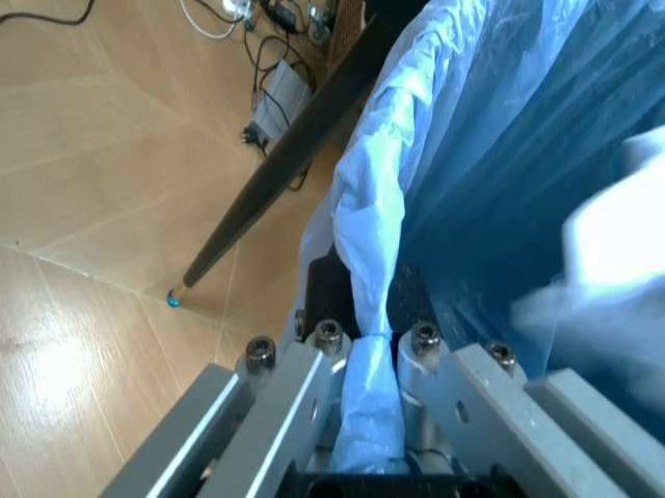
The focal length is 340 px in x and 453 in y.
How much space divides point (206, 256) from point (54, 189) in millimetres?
376

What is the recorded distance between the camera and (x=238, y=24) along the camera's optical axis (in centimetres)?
112.6

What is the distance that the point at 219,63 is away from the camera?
3.432ft

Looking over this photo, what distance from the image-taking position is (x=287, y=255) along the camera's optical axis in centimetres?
101.4

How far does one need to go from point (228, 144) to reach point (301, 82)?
33.4 cm

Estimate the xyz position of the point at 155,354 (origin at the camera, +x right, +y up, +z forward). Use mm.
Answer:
(-397, -172, 752)

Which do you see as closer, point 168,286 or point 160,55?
point 168,286

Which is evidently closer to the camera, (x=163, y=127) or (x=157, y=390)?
(x=157, y=390)

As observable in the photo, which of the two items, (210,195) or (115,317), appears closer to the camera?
(115,317)

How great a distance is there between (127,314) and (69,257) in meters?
0.145

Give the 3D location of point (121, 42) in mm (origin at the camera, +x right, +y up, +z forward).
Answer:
(-560, 419, 882)

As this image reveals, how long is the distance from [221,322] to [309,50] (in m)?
0.861

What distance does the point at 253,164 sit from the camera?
1.022 m

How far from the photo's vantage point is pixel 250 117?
106.3cm

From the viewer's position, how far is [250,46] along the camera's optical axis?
1.135 metres

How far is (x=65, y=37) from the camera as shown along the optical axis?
80.8 cm

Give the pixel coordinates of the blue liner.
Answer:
(371,415)

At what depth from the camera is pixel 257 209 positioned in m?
0.542
